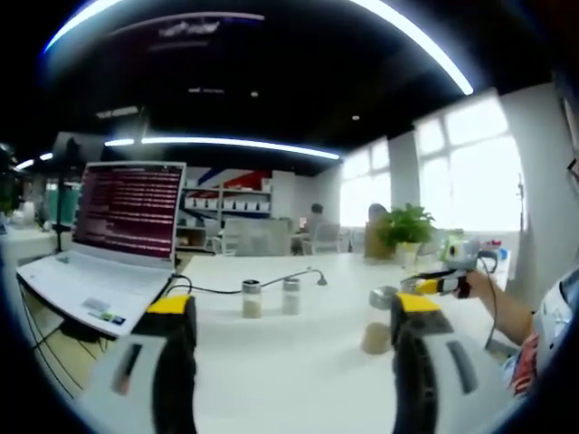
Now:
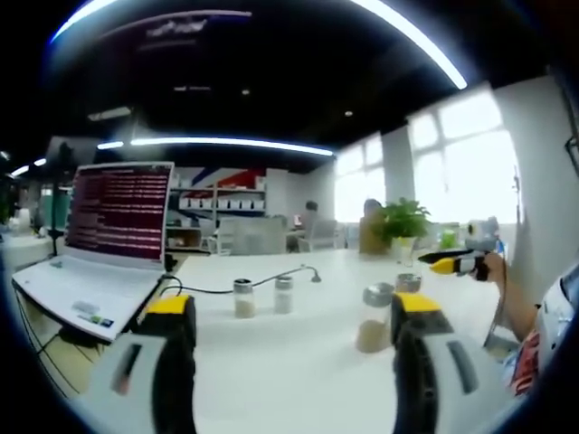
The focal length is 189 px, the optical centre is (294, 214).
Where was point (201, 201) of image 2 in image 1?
[206, 201]
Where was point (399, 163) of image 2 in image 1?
[405, 168]
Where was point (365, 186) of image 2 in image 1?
[371, 191]
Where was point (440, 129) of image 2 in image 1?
[446, 135]
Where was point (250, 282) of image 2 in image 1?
[258, 283]
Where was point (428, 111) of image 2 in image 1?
[435, 117]
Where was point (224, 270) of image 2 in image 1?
[230, 271]
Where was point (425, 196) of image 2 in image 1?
[431, 202]
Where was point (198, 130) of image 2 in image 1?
[206, 131]
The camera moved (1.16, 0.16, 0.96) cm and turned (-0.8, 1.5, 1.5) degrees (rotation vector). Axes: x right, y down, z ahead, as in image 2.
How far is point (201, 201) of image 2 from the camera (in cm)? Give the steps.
Same point in image 1: (206, 201)
Lens distortion: too large to triangulate
Estimated depth ≈ 474.3 cm
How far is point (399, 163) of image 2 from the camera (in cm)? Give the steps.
Same point in image 1: (405, 168)
Lens distortion: too large to triangulate
Estimated depth ≈ 273.0 cm
